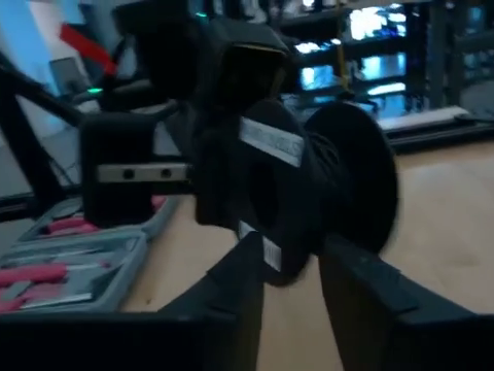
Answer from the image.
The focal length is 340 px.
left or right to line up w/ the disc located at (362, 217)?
Right.

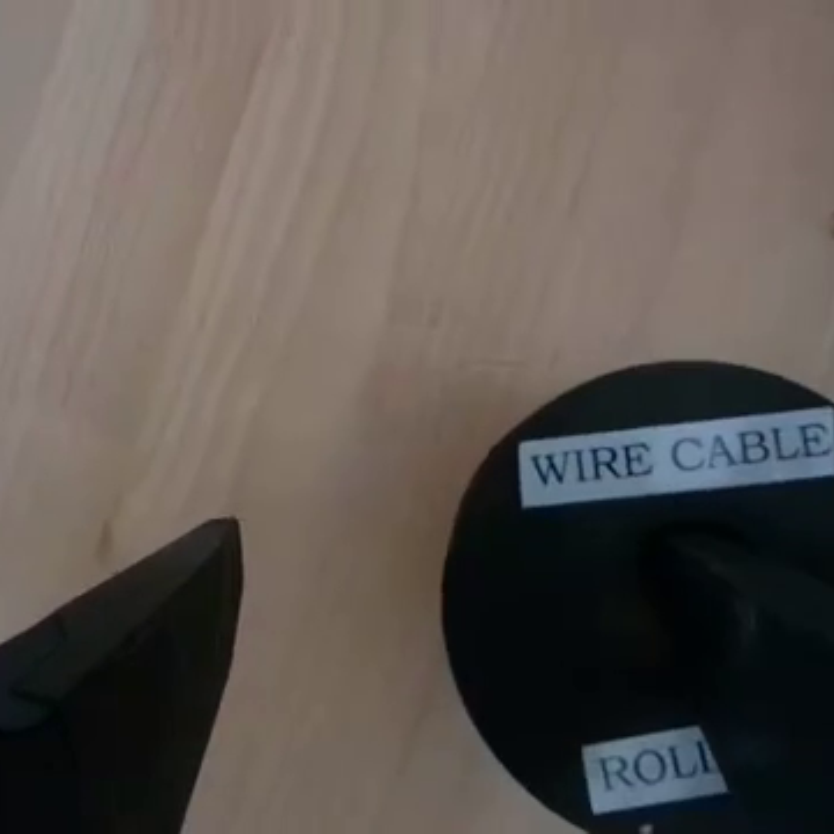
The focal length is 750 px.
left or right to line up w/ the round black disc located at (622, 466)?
Right.

